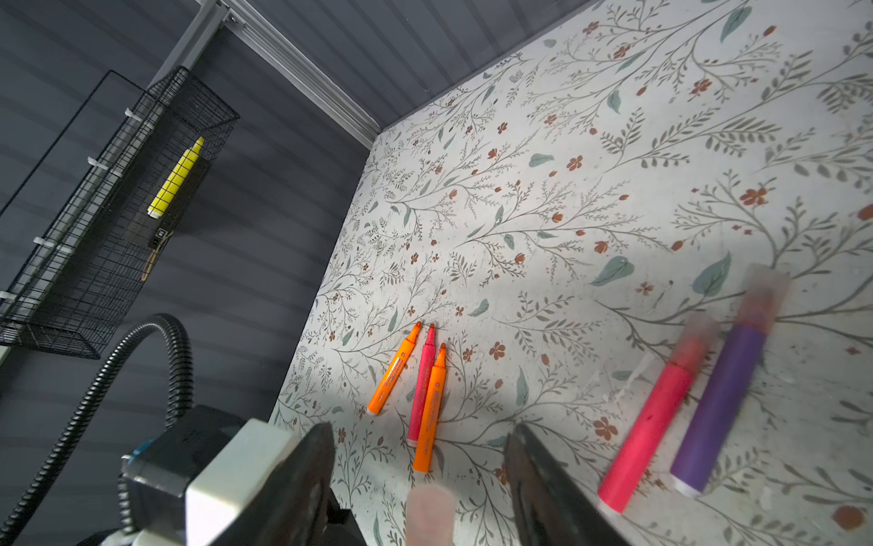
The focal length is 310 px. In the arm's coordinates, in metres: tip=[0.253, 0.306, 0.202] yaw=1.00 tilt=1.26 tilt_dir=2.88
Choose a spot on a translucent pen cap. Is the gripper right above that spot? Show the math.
Translucent pen cap: pixel (768, 283)
Where the gripper would land: (605, 480)
Error right in the image ≈ 0.124 m
Error up in the image ≈ 0.087 m
Image right, in the arm's axes = (cos(yaw), sin(yaw)) = (cos(1.00), sin(1.00)) = (0.540, 0.841)
Image up, in the arm's axes = (-sin(yaw), cos(yaw)) = (-0.841, 0.540)
Move = error right × image right + error up × image up = 0.124 × (0.540, 0.841) + 0.087 × (-0.841, 0.540) = (-0.006, 0.151) m
Goal = tip + move = (0.253, 0.306) + (-0.006, 0.151) = (0.247, 0.457) m
Length of the move = √((-0.006)² + 0.151²) = 0.151 m
Lined up (within 0.02 m)? 0.151 ≥ 0.02, so no
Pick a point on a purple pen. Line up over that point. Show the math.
Purple pen: pixel (723, 396)
Where the gripper would land: (605, 480)
Error right in the image ≈ 0.076 m
Error up in the image ≈ 0.033 m
Image right, in the arm's axes = (cos(yaw), sin(yaw)) = (cos(1.00), sin(1.00)) = (0.540, 0.841)
Image up, in the arm's axes = (-sin(yaw), cos(yaw)) = (-0.841, 0.540)
Move = error right × image right + error up × image up = 0.076 × (0.540, 0.841) + 0.033 × (-0.841, 0.540) = (0.013, 0.082) m
Goal = tip + move = (0.253, 0.306) + (0.013, 0.082) = (0.266, 0.388) m
Length of the move = √(0.013² + 0.082²) = 0.083 m
Lined up before moving (within 0.02 m)? 0.083 ≥ 0.02, so no
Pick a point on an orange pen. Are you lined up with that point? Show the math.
Orange pen: pixel (407, 346)
Where the gripper would land: (605, 480)
Error right in the image ≈ -0.180 m
Error up in the image ≈ 0.142 m
Image right, in the arm's axes = (cos(yaw), sin(yaw)) = (cos(1.00), sin(1.00)) = (0.540, 0.841)
Image up, in the arm's axes = (-sin(yaw), cos(yaw)) = (-0.841, 0.540)
Move = error right × image right + error up × image up = -0.180 × (0.540, 0.841) + 0.142 × (-0.841, 0.540) = (-0.217, -0.075) m
Goal = tip + move = (0.253, 0.306) + (-0.217, -0.075) = (0.036, 0.231) m
Length of the move = √((-0.217)² + (-0.075)²) = 0.230 m
Lined up (within 0.02 m)? 0.230 ≥ 0.02, so no
